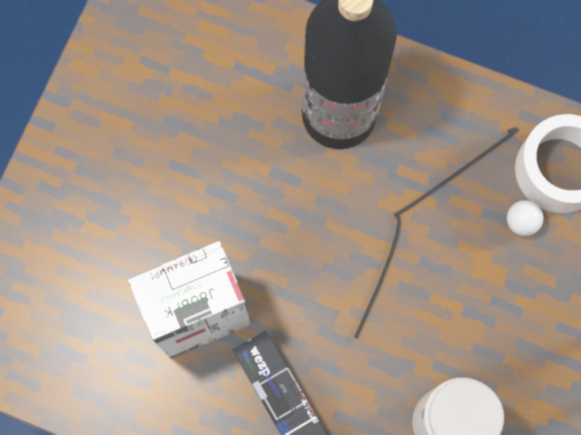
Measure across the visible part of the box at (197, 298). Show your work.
Actual size ≈ 9.5 cm
Endpoints: (145, 320), (236, 282)
Apparent size = sqrt((236 - 145)^2 + (320 - 282)^2) = 99 px
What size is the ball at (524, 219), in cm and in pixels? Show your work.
Actual size ≈ 3.8 cm
Endpoints: (524, 200), (524, 235)
Apparent size = 235 - 200 = 35 px
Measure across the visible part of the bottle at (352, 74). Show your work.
Actual size ≈ 8.5 cm
Endpoints: (303, 72), (386, 76)
Apparent size = sqrt((386 - 303)^2 + (76 - 72)^2) = 83 px
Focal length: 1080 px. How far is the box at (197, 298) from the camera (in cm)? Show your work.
Depth = focal length * actual size / apparent size = 1080 * 9.5 / 99 = 103.6 cm
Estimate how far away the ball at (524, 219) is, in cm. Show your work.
Depth = focal length * actual size / apparent size = 1080 * 3.8 / 35 = 117.3 cm
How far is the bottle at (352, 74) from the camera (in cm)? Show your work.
Depth = focal length * actual size / apparent size = 1080 * 8.5 / 83 = 110.6 cm
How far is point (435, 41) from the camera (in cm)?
202.3
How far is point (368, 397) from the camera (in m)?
1.180
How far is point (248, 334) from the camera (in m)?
1.196
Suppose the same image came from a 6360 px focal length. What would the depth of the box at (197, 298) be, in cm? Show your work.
Depth = focal length * actual size / apparent size = 6360 * 9.5 / 99 = 610.3 cm
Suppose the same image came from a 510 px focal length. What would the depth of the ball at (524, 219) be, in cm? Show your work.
Depth = focal length * actual size / apparent size = 510 * 3.8 / 35 = 55.4 cm
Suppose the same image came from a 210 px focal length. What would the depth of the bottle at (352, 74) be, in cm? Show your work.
Depth = focal length * actual size / apparent size = 210 * 8.5 / 83 = 21.5 cm
